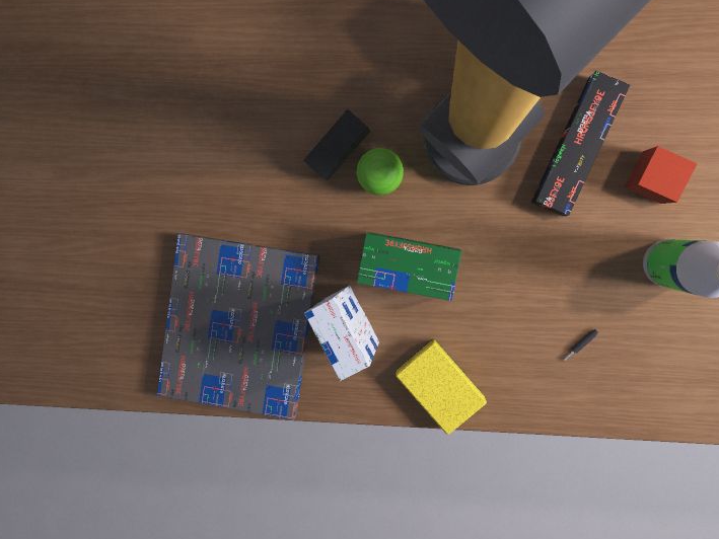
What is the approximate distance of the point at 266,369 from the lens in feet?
2.779

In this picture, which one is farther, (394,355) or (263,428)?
(263,428)

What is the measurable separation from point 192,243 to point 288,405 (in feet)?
0.868

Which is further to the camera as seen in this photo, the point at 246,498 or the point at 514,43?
the point at 246,498

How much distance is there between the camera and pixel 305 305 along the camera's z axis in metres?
0.834

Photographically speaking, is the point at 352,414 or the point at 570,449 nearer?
the point at 352,414

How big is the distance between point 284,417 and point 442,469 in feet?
3.442

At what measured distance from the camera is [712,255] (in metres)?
0.651

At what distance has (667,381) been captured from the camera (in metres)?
0.808

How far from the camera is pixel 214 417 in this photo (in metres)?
1.829

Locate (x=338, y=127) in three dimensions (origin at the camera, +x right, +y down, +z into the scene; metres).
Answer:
(-0.028, -0.189, 0.793)

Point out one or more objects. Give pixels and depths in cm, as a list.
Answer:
- cube (660,175): 74.1 cm
- box (409,265): 76.0 cm
- plug (582,342): 80.8 cm

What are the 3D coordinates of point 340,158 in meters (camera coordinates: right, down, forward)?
(-0.026, -0.148, 0.796)

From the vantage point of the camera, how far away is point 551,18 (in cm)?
20.7

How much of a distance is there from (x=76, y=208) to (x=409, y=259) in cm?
49.8

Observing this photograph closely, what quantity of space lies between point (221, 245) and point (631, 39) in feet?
2.024

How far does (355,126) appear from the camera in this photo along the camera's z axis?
0.791m

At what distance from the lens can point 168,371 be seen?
33.97 inches
